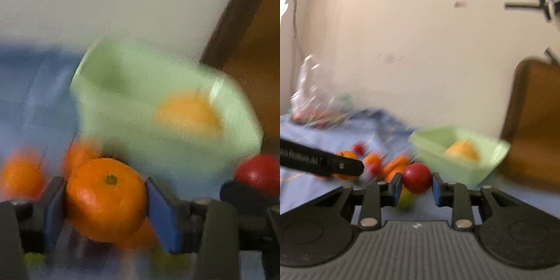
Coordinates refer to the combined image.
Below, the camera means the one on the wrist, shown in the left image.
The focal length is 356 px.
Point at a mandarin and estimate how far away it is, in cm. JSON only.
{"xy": [106, 199], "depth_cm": 13.1}
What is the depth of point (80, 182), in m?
0.136
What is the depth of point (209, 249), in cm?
7.6
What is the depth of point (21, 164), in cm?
22.3
